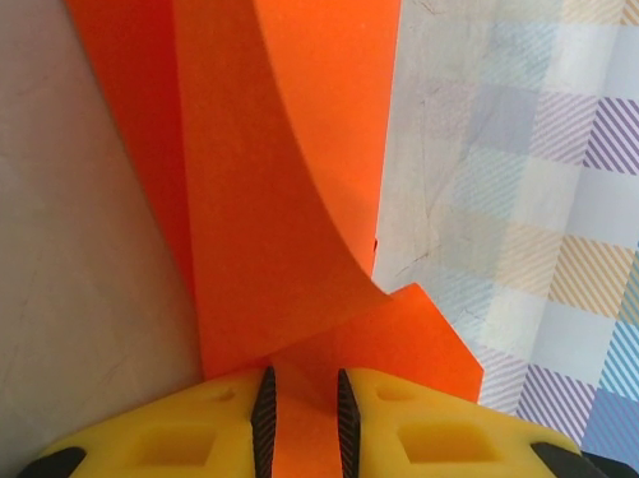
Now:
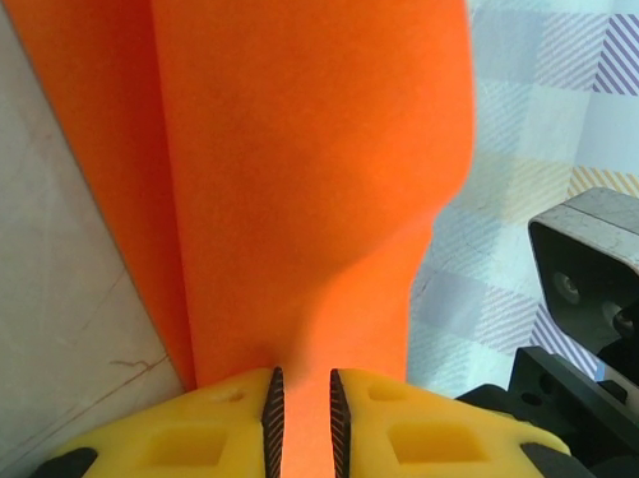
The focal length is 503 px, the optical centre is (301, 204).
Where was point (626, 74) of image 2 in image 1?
[614, 152]
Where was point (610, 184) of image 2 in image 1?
[598, 254]
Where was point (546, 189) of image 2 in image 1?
[537, 255]
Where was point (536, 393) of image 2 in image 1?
hidden
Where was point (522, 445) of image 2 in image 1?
on the gripper
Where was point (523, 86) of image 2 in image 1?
[519, 160]
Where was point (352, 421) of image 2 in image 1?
on the gripper
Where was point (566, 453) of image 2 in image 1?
on the gripper
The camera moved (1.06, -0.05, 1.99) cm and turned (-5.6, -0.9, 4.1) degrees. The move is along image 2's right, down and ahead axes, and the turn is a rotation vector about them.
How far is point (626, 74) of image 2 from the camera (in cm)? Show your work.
Match in image 1: (614, 152)
Lens distortion: small
Corrected for the turn = (614, 152) rotated by (5.6, 0.9, -4.1) degrees = (624, 78)
Shift in y = 78 - 74 = 4 px, too small to triangulate
Depth by eye ≈ 55.0 cm
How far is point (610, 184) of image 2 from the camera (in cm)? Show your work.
Match in image 1: (598, 254)
Lens distortion: small
Corrected for the turn = (598, 254) rotated by (5.6, 0.9, -4.1) degrees = (609, 183)
Shift in x = 609 - 610 = -1 px, too small to triangulate
Depth by eye ≈ 56.9 cm
